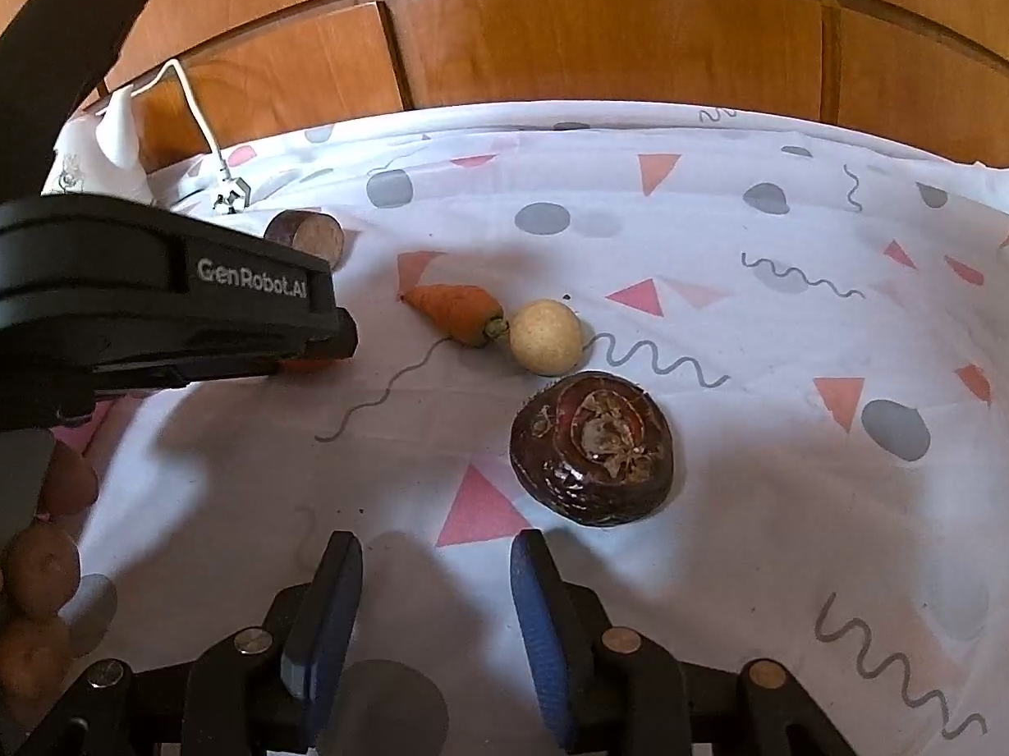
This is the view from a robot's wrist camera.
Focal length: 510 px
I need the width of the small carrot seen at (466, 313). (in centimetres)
2.1 centimetres

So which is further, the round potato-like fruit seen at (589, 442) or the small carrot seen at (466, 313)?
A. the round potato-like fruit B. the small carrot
B

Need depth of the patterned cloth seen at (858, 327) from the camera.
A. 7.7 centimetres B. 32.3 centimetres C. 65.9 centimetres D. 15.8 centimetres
D

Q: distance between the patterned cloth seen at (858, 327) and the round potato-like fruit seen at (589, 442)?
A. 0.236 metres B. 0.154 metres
B

